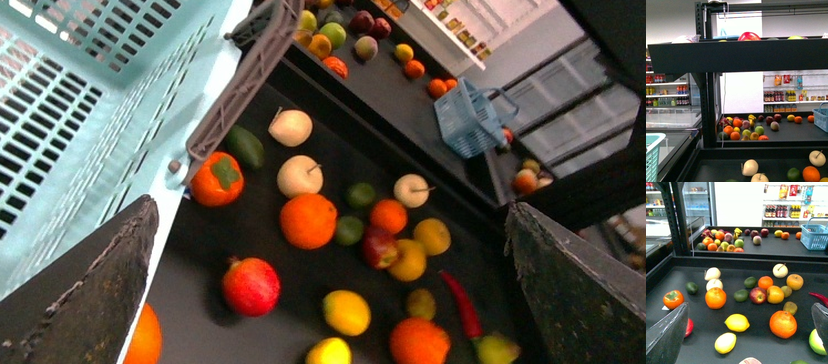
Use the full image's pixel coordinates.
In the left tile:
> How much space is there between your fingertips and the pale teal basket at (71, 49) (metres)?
~0.432 m
